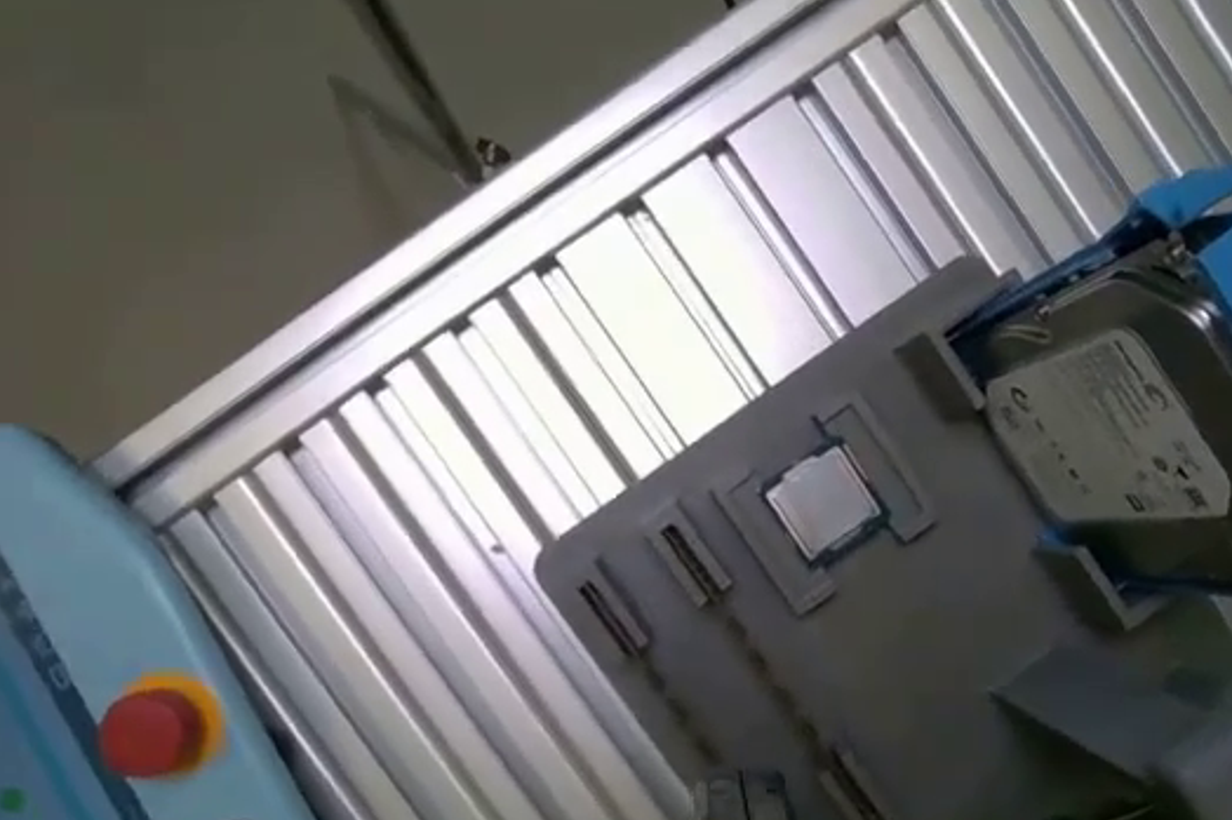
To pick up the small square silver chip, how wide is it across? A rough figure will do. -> 3 cm
